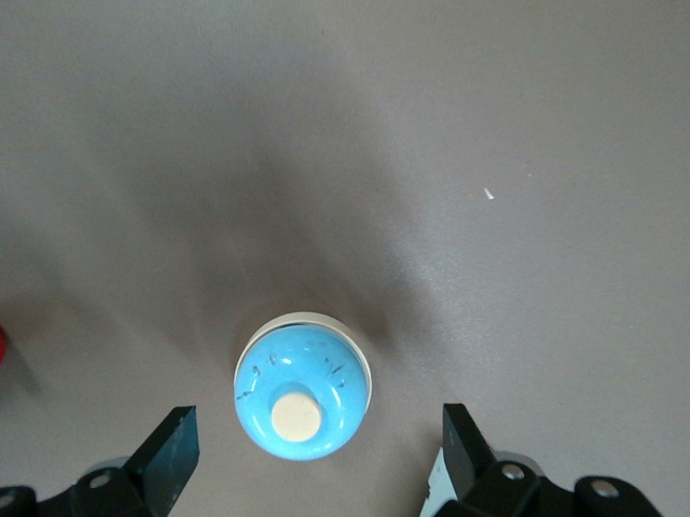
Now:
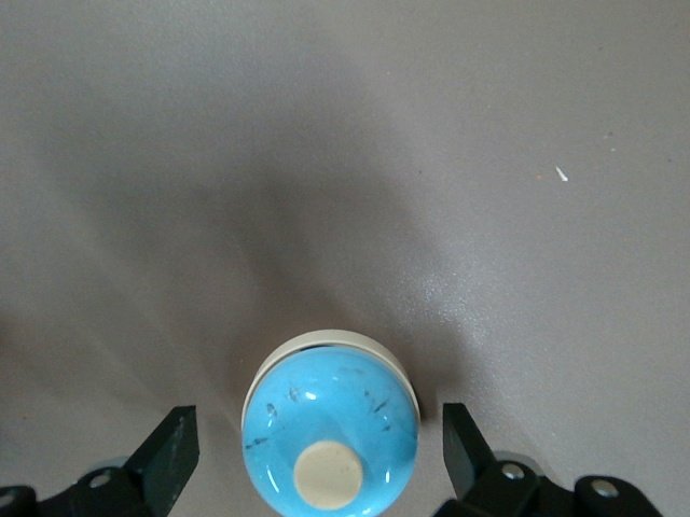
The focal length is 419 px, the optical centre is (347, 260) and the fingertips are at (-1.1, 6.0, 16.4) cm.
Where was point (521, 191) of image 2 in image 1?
[456, 206]
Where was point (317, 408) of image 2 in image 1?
[290, 369]
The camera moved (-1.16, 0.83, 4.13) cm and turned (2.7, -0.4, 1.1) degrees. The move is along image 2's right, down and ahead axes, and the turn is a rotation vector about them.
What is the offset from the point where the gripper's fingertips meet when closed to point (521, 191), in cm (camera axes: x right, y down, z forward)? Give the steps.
Same point in image 1: (456, 206)
Lens distortion: small
Without the rotation = (456, 206) rotated by (-2.7, 0.4, -1.1) degrees = (458, 224)
Disparity in x = 458 − 521 = -63 px
Pixels from centre = 458 − 347 = 111 px
Depth = (focal length × move right − pixels from centre × move ahead) ÷ disparity = (419 × (-1.16) − 111 × 4.13) ÷ (-63) = (-486.04 − 458.43) ÷ (-63) = -944.47 ÷ (-63) = 15.0 cm
Right of the camera = (x − centre x) × depth ÷ focal length = (521 − 347) × 15.0 ÷ 419 = 6.2 cm
Down from the camera = (y − centre y) × depth ÷ focal length = (191 − 260) × 15.0 ÷ 419 = -2.5 cm
Offset = (right, down, depth) − fingertips = (6.2, -2.5, 15.0) − (-1.1, 6.0, 16.4) = (7.3, -8.5, -1.4) cm
Between the fingers? no
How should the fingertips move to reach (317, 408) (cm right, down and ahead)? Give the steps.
Same point in image 1: (290, 369)
Lens distortion: small
Without the rotation = (290, 369) rotated by (-2.7, 0.4, -1.1) degrees = (295, 391)
Disparity in x = 295 − 317 = -22 px
Pixels from centre = 295 − 347 = -52 px
Depth = (focal length × move right − pixels from centre × move ahead) ÷ disparity = (419 × (-1.16) − (-52) × 4.13) ÷ (-22) = (-486.04 − (-214.76)) ÷ (-22) = -271.28 ÷ (-22) = 12.3 cm
Right of the camera = (x − centre x) × depth ÷ focal length = (317 − 347) × 12.3 ÷ 419 = -0.9 cm
Down from the camera = (y − centre y) × depth ÷ focal length = (408 − 260) × 12.3 ÷ 419 = 4.3 cm
Offset = (right, down, depth) − fingertips = (-0.9, 4.3, 12.3) − (-1.1, 6.0, 16.4) = (0.2, -1.7, -4.1) cm
Between the fingers? no
